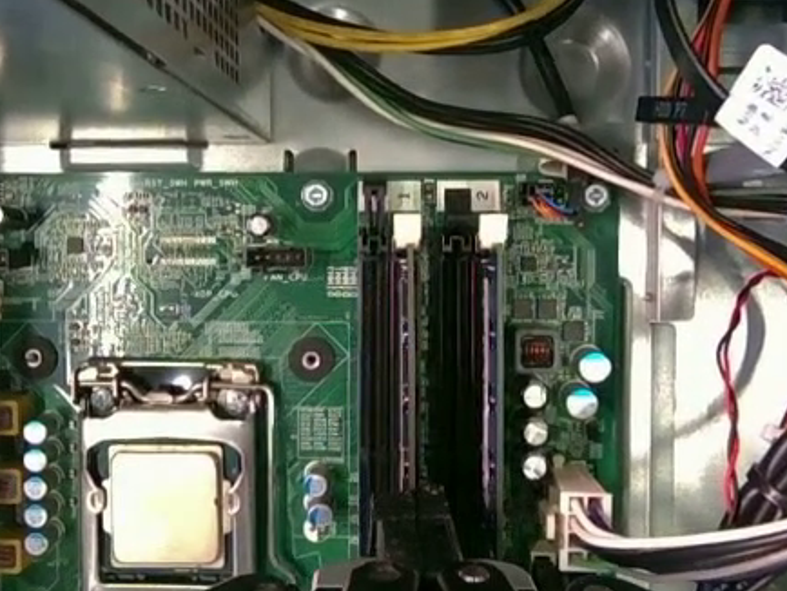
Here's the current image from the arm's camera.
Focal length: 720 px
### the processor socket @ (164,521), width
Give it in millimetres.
31 millimetres

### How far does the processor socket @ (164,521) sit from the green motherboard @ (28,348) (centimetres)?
5.8 centimetres

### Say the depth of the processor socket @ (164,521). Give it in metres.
0.186 metres

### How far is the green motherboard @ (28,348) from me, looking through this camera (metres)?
0.192 metres

